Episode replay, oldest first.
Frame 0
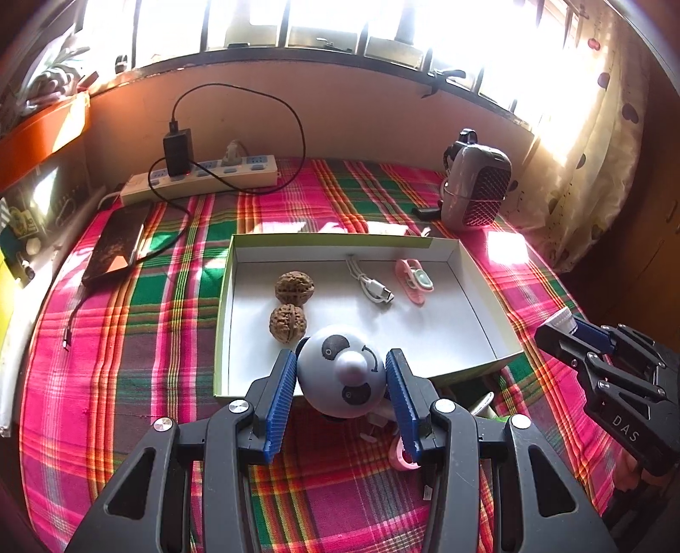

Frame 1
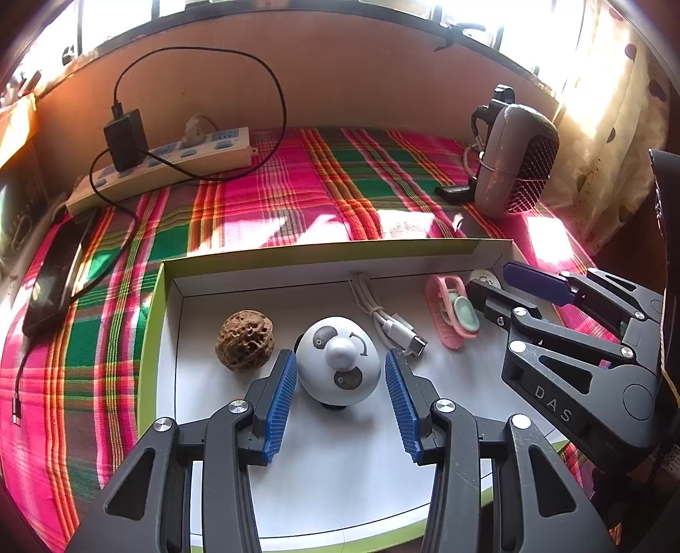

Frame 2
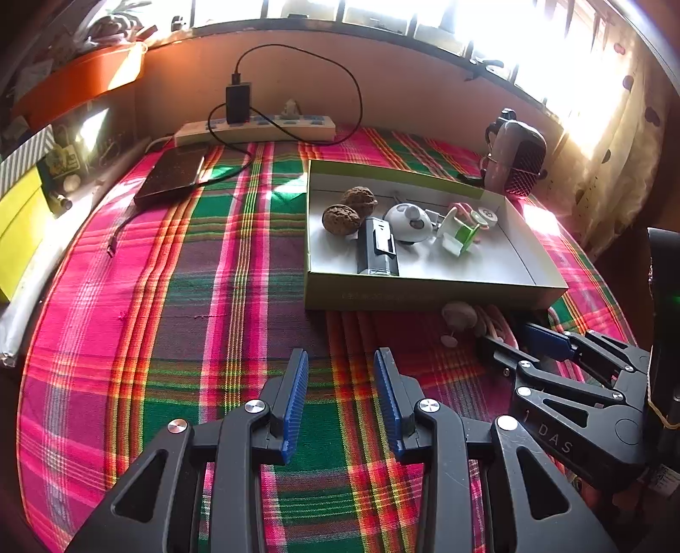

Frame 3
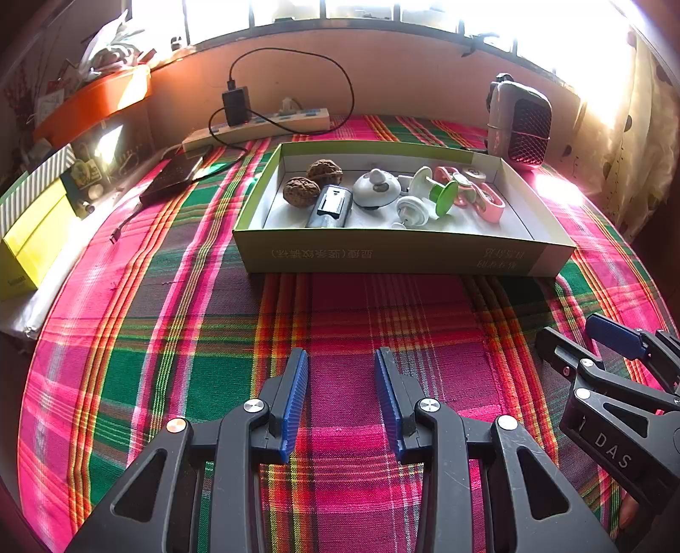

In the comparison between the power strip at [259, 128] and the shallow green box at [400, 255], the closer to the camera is the shallow green box.
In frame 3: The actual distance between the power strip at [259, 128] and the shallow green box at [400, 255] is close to thirty-five centimetres.
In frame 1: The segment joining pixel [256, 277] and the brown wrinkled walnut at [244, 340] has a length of five centimetres.
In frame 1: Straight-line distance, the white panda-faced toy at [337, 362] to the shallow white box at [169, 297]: ten centimetres.
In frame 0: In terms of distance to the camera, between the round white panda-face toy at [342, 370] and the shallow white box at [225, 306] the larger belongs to the shallow white box.
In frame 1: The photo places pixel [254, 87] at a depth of twenty-seven centimetres.
